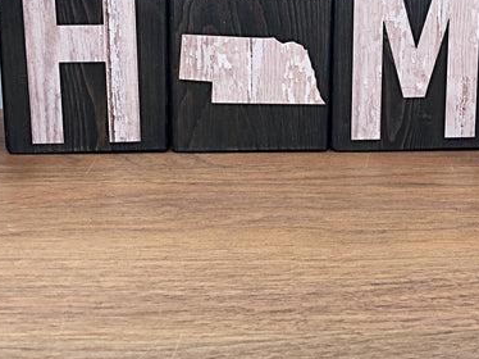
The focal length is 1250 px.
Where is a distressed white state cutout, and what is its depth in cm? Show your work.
Pixel: (250, 69)
Edge pixels: (181, 55), (318, 87)
Apparent size = sqrt((318 - 181)**2 + (87 - 55)**2) = 141 px
True size ~ 7.8 cm
Distance from the camera = focal length * true size / apparent size = 1250 * 7.8 / 141 = 69.1 cm
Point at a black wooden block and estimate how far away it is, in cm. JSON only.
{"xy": [82, 42], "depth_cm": 68.6}
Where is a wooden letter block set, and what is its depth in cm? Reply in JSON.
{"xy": [309, 54], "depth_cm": 69.5}
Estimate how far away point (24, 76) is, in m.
0.688
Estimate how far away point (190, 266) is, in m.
0.579
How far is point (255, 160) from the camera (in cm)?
69.3
